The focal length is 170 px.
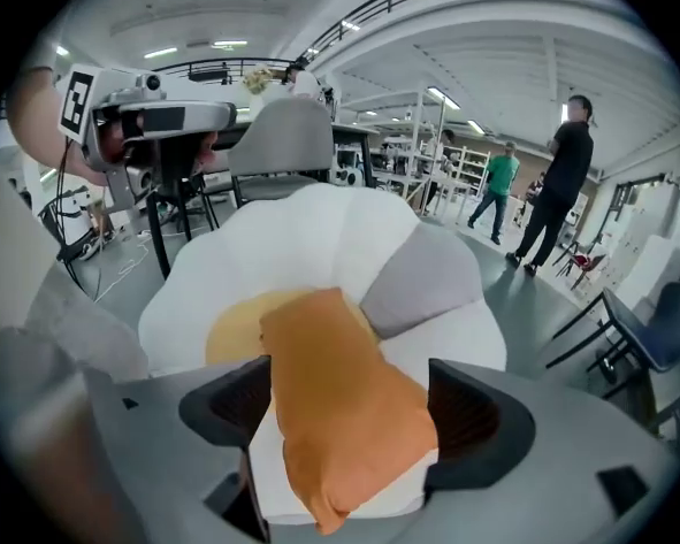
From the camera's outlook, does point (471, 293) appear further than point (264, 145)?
No

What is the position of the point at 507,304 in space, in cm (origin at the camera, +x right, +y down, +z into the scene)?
(109.6, 20.7, 84.9)

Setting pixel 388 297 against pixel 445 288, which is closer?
pixel 445 288

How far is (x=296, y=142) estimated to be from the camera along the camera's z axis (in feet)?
1.82

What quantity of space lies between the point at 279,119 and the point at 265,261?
0.50 meters

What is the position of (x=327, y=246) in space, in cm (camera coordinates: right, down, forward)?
(-3.8, -7.6, 51.8)

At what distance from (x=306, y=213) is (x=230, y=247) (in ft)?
0.84

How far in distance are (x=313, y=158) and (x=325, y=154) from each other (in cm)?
7.2

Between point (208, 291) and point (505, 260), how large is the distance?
2150 mm

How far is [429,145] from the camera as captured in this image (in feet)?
7.16

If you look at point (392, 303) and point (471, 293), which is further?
point (392, 303)

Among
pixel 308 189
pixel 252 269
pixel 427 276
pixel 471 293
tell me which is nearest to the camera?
pixel 471 293

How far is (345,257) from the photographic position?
0.51m

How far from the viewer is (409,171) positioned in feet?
6.78

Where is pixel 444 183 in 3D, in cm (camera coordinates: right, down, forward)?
(161.2, -138.8, 227.7)

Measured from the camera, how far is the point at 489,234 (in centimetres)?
273.3

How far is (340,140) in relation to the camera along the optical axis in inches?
31.03

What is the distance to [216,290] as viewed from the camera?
0.41 meters

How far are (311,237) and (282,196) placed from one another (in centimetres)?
36.9

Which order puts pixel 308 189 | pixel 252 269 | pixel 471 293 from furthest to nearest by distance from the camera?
pixel 308 189, pixel 252 269, pixel 471 293

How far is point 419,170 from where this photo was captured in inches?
98.32

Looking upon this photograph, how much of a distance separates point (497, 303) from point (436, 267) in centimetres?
94.0

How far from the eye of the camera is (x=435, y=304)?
339 millimetres
